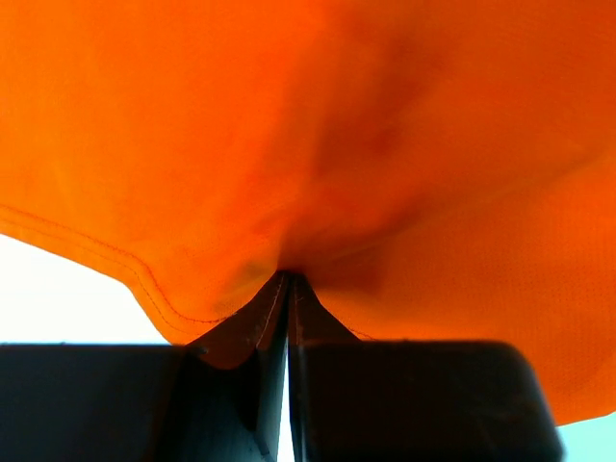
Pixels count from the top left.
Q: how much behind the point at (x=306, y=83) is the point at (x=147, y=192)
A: approx. 34 millimeters
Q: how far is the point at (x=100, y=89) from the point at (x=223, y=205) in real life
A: approx. 52 millimeters
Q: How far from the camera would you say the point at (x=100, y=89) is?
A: approx. 116 millimeters
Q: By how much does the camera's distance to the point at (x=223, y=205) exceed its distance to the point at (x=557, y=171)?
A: approx. 30 millimeters
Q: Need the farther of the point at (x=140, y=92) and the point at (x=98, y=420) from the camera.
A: the point at (x=140, y=92)
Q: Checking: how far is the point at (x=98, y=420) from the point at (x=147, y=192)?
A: approx. 115 millimeters
